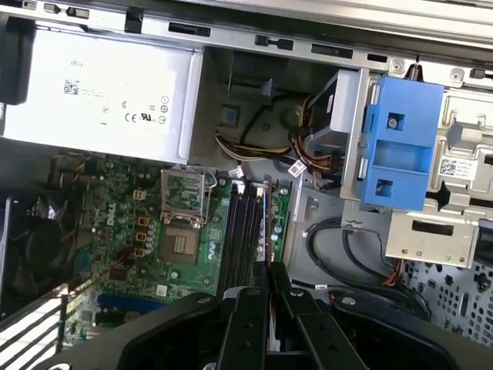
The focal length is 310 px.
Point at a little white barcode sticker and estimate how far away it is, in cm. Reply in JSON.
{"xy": [458, 165], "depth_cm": 20.5}
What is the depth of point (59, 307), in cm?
35.8
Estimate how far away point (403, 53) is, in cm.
19.4
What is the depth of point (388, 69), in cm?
19.7
